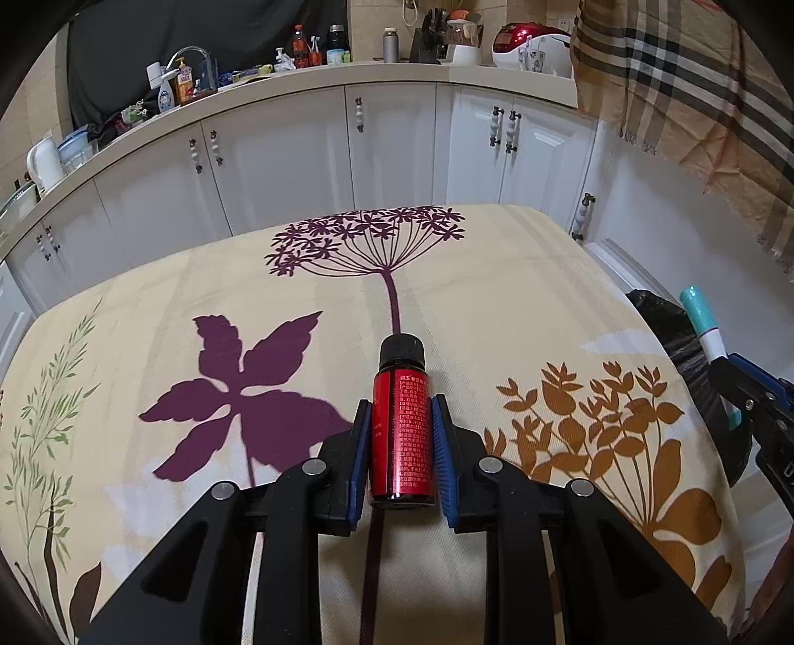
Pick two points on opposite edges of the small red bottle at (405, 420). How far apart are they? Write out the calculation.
True size ≈ 2.1 cm
Endpoints: (372, 421), (430, 420)
Apparent size = sqrt((430 - 372)^2 + (421 - 420)^2) = 58 px
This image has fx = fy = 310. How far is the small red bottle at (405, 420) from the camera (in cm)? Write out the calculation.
Depth = focal length * true size / apparent size = 310 * 2.1 / 58 = 11.2 cm
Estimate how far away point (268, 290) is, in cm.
19.8
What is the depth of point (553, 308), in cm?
18.1
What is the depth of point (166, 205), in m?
0.695
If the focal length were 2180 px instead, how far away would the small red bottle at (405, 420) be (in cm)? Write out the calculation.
Depth = focal length * true size / apparent size = 2180 * 2.1 / 58 = 78.9 cm
